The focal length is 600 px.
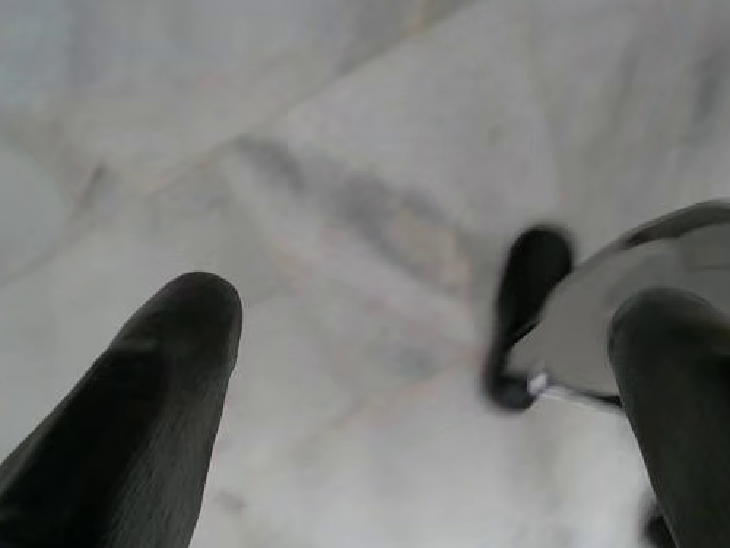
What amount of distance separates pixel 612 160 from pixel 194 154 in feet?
1.442

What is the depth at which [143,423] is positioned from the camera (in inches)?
2.51

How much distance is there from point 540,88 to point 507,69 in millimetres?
40

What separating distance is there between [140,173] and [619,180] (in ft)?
1.667

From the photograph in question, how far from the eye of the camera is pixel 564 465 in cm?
60.4

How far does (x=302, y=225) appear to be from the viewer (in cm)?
63.1

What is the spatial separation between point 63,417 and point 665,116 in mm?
663

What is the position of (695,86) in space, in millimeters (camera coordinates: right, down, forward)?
(340, -193, 600)

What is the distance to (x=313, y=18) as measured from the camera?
0.631 metres

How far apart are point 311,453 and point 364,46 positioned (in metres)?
0.438

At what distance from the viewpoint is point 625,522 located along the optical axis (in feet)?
1.965

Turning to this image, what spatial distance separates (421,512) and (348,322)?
0.716 ft

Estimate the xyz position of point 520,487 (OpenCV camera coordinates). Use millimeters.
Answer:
(163, 226, 608)

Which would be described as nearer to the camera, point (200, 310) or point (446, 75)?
point (200, 310)

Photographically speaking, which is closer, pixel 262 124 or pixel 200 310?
pixel 200 310

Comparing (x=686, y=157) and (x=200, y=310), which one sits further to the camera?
(x=686, y=157)

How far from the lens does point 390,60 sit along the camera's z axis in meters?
0.625

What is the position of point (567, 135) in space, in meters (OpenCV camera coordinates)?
(0.209, -0.144, 0.610)

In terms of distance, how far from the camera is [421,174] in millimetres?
622

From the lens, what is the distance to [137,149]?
0.647 meters

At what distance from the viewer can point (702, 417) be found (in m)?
0.073
